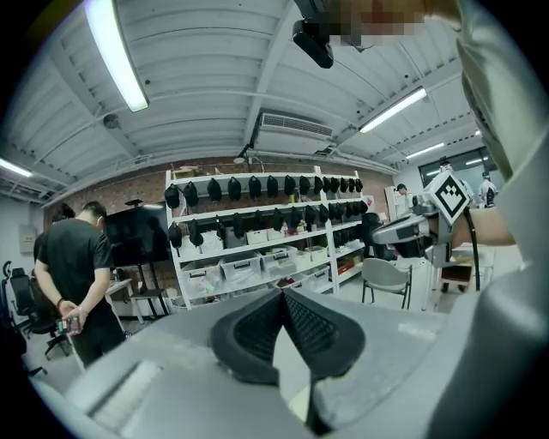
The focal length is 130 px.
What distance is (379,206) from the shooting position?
3.274m

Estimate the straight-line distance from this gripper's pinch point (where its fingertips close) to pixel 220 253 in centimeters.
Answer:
136.8

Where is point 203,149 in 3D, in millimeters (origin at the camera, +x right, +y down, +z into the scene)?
(-1172, -1160, 1731)

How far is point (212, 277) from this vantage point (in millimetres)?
1172

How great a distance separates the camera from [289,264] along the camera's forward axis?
57.46 inches

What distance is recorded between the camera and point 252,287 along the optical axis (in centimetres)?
144.7

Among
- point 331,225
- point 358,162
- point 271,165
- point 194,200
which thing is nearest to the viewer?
point 194,200

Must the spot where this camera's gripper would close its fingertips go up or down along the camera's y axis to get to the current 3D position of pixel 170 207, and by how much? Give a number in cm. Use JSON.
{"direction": "up", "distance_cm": 21.5}

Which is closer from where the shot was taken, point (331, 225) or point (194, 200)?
point (194, 200)

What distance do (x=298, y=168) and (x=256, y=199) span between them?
1060mm

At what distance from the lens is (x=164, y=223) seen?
1.249 meters

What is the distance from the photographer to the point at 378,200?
129.22 inches

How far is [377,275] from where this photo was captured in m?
0.921

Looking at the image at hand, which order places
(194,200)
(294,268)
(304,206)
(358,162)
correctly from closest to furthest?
1. (194,200)
2. (294,268)
3. (304,206)
4. (358,162)

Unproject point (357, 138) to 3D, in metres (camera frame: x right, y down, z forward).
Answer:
(1.749, -1.859, 2.298)

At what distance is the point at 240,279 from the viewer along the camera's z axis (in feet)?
4.306

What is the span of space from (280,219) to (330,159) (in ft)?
6.614

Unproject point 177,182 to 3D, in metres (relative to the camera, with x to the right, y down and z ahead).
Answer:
(-1.092, -0.440, 1.168)

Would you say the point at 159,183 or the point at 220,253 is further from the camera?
the point at 159,183

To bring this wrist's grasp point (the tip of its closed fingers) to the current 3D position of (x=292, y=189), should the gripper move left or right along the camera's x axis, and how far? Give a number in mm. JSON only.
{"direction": "right", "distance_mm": 182}

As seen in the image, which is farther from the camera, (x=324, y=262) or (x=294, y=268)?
(x=324, y=262)

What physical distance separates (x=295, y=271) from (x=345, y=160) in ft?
8.687

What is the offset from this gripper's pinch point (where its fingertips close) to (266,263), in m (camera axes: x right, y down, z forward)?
(-0.134, 0.401, 1.280)

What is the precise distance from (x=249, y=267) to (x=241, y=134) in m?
2.131

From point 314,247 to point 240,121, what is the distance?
2.291 metres

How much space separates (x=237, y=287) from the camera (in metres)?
1.298

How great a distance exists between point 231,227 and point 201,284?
2.210 feet
